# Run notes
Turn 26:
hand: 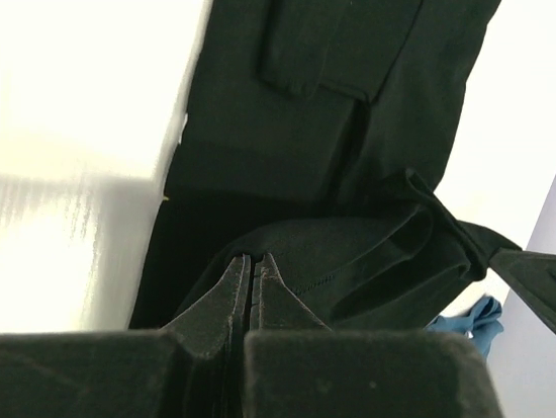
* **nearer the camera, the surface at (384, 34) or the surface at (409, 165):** the surface at (384, 34)
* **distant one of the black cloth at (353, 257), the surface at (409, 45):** the surface at (409, 45)
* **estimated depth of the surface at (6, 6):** 13 cm
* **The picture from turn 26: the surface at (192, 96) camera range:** 18 cm
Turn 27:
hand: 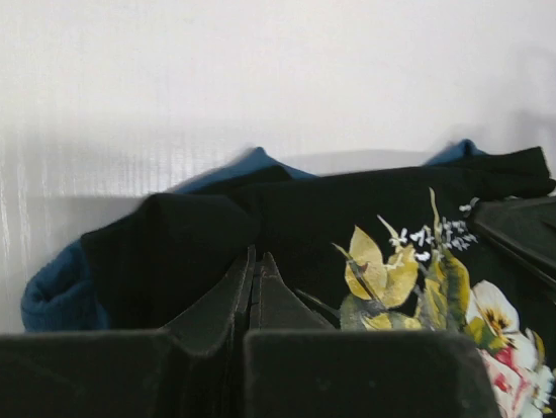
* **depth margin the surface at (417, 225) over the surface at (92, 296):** 7 cm
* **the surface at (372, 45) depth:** 22 cm
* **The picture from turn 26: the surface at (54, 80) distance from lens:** 15 cm
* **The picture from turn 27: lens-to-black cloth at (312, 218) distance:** 17 cm
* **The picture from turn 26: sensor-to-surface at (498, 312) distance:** 60 cm
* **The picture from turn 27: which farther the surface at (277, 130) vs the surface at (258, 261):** the surface at (277, 130)
